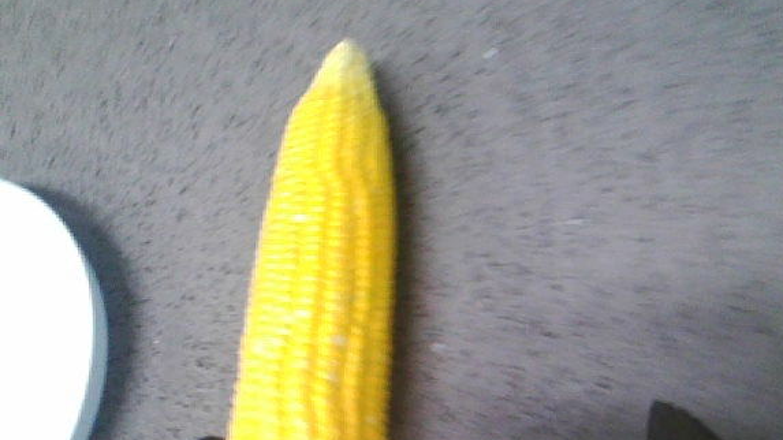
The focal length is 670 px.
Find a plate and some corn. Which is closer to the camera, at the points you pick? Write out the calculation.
Plate: at (52, 316), depth ≈ 28.4 cm
Corn: at (310, 398), depth ≈ 20.8 cm
Compare the depths: 20.8 < 28.4
Closer: corn
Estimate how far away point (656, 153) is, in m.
0.26
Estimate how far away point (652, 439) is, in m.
0.22
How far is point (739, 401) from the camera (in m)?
0.22
